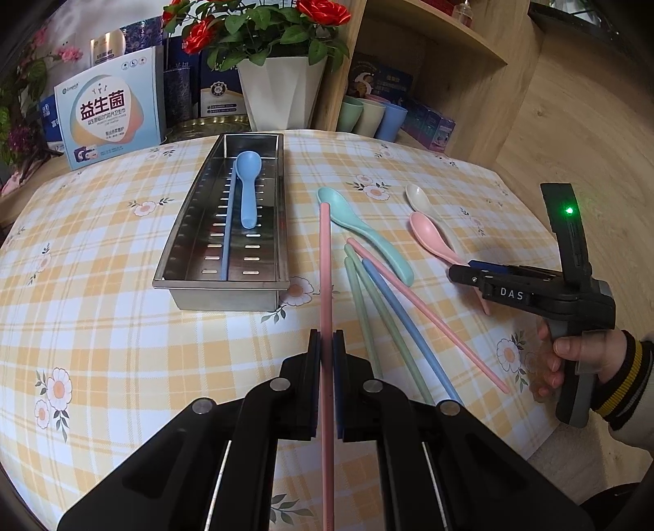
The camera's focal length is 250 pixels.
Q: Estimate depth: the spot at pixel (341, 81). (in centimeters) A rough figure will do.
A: 36
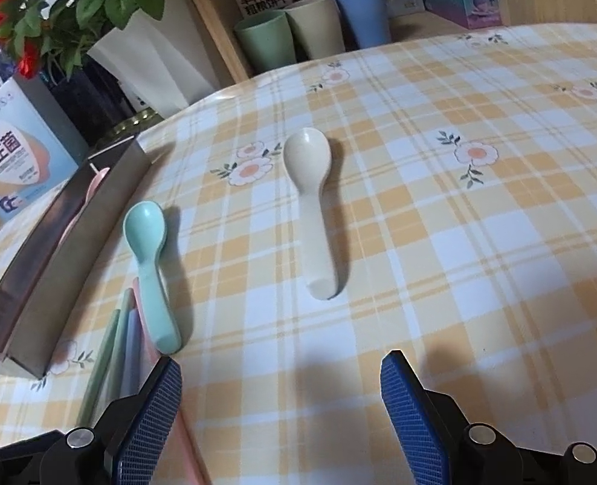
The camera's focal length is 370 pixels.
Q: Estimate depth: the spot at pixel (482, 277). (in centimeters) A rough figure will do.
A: 16
